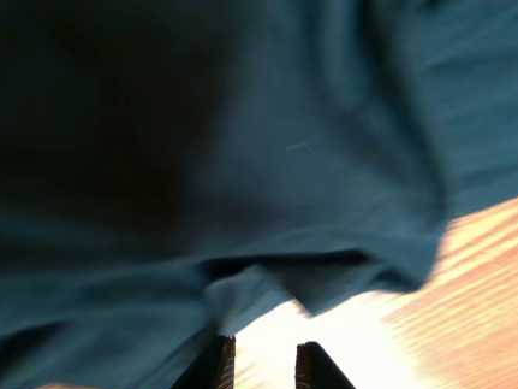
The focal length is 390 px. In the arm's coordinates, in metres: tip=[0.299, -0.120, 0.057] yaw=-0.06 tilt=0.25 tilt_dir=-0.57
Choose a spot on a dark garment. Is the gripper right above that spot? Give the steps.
Dark garment: at (172, 163)
Going straight down, the gripper lands at: (229, 215)
Offset right in the image ≈ -0.018 m
Offset up in the image ≈ 0.023 m
Image right, in the arm's axes = (cos(yaw), sin(yaw)) = (cos(-0.06), sin(-0.06)) = (0.998, -0.060)
Image up, in the arm's axes = (-sin(yaw), cos(yaw)) = (0.060, 0.998)
Move = offset right × image right + offset up × image up = -0.018 × (0.998, -0.060) + 0.023 × (0.060, 0.998) = (-0.017, 0.024) m
Target = tip + move = (0.299, -0.120) + (-0.017, 0.024) = (0.282, -0.096) m
Length of the move = √((-0.017)² + 0.024²) = 0.029 m
Lined up (within 0.02 m)? 0.029 ≥ 0.02, so no
